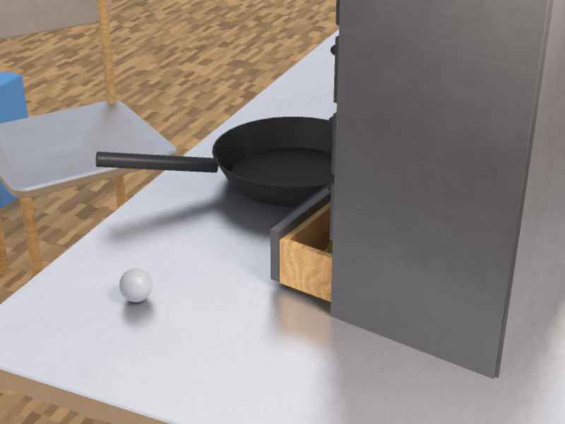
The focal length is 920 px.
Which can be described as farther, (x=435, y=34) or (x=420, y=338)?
(x=420, y=338)

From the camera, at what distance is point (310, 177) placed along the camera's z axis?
1.372 m

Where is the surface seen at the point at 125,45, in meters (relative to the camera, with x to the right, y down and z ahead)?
(-0.763, -0.807, 4.482)

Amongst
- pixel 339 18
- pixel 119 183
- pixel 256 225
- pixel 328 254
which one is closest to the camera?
pixel 339 18

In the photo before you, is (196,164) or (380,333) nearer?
(380,333)

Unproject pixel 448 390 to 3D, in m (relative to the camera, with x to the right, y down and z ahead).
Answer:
(0.172, 0.185, 0.958)

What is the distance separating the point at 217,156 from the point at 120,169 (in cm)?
101.0

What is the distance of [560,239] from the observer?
1036 millimetres

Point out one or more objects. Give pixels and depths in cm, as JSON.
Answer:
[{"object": "ball", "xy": [135, 285], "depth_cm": 107.3}]

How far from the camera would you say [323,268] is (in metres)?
1.068

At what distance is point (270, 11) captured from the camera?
495.8 centimetres

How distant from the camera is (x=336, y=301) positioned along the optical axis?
105.7 centimetres

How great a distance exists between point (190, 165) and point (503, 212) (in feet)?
1.829

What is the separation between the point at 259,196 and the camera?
1.297 metres

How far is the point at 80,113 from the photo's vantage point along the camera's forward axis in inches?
102.29

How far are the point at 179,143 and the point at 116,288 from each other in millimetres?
2421

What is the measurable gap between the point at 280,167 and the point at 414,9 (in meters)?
0.578

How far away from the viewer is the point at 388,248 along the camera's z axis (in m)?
0.982
